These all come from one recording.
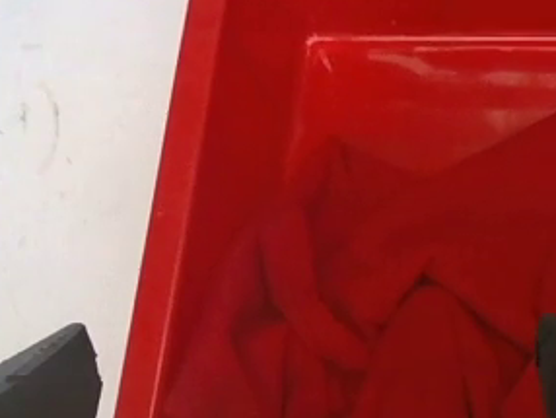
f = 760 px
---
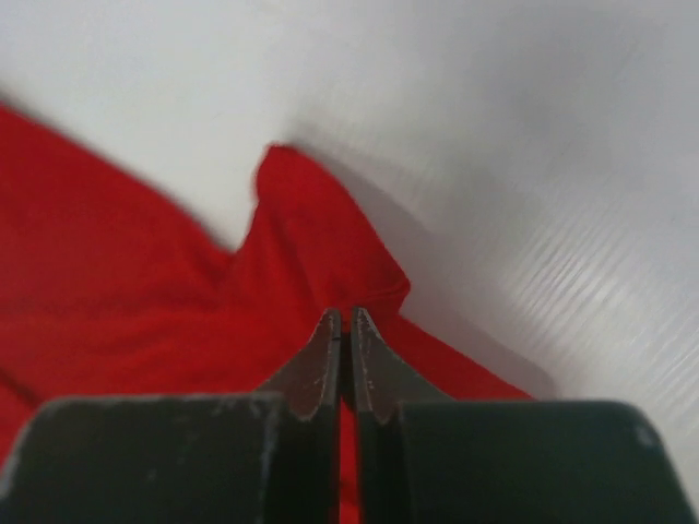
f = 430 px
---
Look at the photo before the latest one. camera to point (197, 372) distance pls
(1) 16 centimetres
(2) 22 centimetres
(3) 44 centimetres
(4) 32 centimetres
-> 2
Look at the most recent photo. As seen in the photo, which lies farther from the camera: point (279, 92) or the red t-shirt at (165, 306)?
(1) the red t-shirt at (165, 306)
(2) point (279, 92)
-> 1
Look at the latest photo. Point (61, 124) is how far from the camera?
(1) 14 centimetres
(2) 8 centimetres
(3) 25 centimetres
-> 3
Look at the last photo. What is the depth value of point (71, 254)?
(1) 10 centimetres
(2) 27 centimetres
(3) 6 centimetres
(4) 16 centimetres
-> 2
